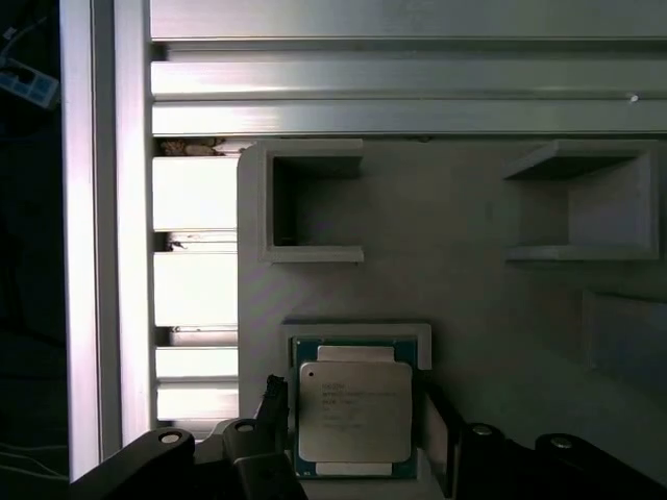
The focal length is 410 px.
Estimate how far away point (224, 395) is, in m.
0.174
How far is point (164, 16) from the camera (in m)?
0.171
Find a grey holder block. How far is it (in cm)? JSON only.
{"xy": [589, 208], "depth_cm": 15.4}
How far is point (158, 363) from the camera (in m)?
0.174
